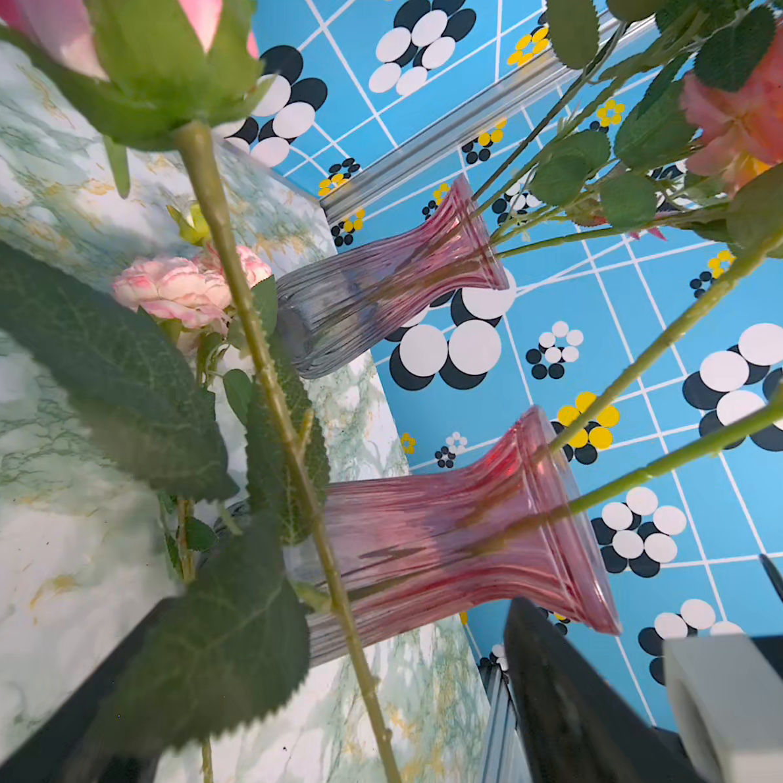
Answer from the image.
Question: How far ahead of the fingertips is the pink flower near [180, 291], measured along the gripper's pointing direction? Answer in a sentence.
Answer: The along-axis distance from the fingertips to the pink flower near [180, 291] works out to 20.0 cm.

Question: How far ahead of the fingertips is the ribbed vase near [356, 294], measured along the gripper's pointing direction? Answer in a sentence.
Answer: The along-axis distance from the fingertips to the ribbed vase near [356, 294] works out to 32.6 cm.

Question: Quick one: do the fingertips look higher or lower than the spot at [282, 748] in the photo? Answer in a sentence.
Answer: The fingertips are higher in the photo.

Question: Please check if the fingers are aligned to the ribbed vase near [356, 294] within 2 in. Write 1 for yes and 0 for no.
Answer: 1

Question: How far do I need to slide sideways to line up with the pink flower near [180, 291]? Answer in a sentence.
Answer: With respect to the gripper tips, the lateral displacement of the pink flower near [180, 291] is 9.5 cm to the left.

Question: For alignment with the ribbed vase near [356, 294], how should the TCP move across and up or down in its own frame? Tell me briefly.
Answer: Go 1.9 cm to the right and 3.5 cm down.

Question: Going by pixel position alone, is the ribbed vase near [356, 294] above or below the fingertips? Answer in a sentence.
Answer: The ribbed vase near [356, 294] appears above the fingertips in the image.

